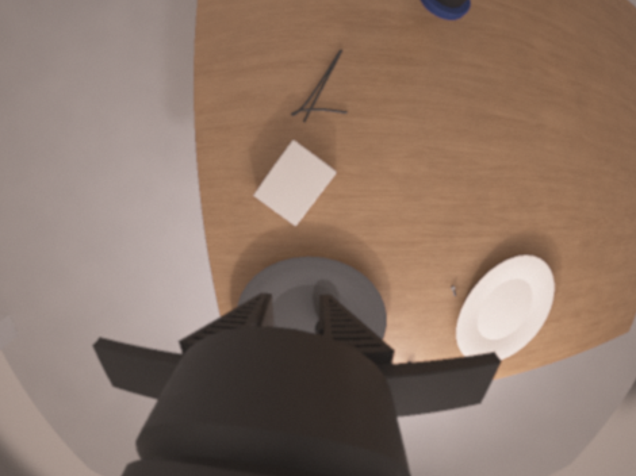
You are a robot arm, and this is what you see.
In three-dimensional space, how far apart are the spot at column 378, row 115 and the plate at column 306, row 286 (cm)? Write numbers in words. twenty-nine centimetres
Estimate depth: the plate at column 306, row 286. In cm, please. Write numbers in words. forty-six centimetres
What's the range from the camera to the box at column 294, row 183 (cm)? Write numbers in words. thirty-nine centimetres
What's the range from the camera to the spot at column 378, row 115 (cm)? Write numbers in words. thirty-eight centimetres
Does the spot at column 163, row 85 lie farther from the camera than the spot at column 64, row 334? no
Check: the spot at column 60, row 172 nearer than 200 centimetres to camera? yes
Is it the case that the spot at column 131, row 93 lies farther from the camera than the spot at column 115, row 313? no
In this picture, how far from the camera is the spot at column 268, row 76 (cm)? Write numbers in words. thirty-seven centimetres
